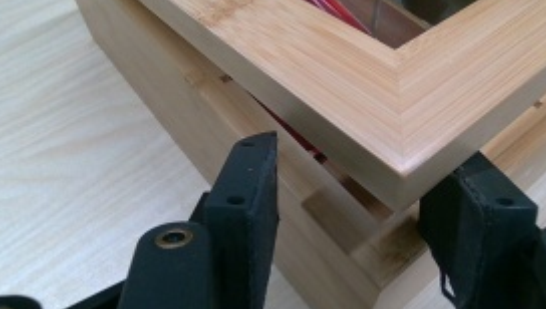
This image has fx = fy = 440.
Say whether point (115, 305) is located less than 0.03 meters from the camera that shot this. No
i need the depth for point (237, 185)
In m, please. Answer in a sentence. The estimated depth of point (237, 185) from the camera is 0.080 meters.
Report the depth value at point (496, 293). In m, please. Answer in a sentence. The camera sees point (496, 293) at a depth of 0.071 meters.
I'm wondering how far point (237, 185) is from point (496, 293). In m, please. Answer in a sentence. The distance of point (496, 293) from point (237, 185) is about 0.049 meters.
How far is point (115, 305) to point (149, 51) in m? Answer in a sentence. Point (149, 51) lies at a distance from point (115, 305) of about 0.117 meters.
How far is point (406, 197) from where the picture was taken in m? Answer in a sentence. Point (406, 197) lies at roughly 0.073 meters from the camera.
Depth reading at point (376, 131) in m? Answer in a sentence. The camera sees point (376, 131) at a depth of 0.073 meters.
